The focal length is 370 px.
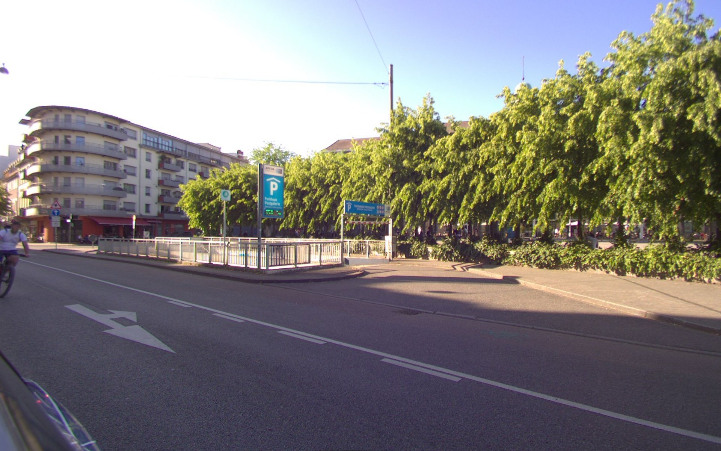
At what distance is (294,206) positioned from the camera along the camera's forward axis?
2921 cm

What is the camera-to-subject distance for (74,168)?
167 ft

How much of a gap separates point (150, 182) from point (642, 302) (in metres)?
68.6

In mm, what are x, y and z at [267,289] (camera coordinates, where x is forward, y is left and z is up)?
(10956, 2547, -1849)

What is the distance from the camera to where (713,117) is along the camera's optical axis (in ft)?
30.5

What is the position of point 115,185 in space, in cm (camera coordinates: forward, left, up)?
(5679, 3626, 568)

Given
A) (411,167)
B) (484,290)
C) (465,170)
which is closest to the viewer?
(484,290)

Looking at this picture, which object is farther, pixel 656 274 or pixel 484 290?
pixel 656 274

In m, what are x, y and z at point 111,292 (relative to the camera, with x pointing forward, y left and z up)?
(9.60, 6.23, -1.70)

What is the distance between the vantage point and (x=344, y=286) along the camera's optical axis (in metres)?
11.1

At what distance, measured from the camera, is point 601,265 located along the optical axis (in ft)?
42.2

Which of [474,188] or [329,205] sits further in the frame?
[329,205]

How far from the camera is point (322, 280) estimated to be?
12.1 metres

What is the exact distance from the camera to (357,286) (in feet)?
35.9

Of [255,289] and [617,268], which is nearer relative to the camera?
[255,289]

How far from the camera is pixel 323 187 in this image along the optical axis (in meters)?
27.0

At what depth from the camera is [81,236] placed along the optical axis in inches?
2057

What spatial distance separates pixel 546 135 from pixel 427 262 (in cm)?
778

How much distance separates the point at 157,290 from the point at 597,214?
14.3 m

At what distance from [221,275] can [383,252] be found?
11119 millimetres

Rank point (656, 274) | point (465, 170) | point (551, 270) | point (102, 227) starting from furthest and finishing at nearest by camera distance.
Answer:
1. point (102, 227)
2. point (465, 170)
3. point (551, 270)
4. point (656, 274)

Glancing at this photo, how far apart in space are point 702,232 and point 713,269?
1.21 m

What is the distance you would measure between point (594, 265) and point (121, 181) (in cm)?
6297
